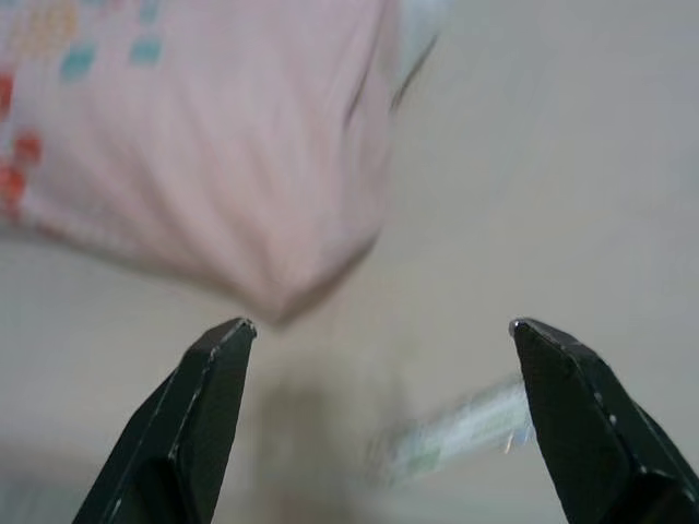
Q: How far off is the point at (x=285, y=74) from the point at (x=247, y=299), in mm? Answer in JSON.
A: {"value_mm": 184}
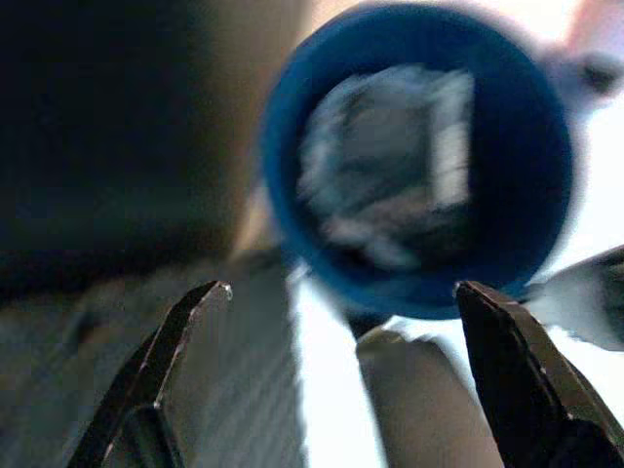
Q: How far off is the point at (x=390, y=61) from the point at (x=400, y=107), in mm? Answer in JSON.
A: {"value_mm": 52}
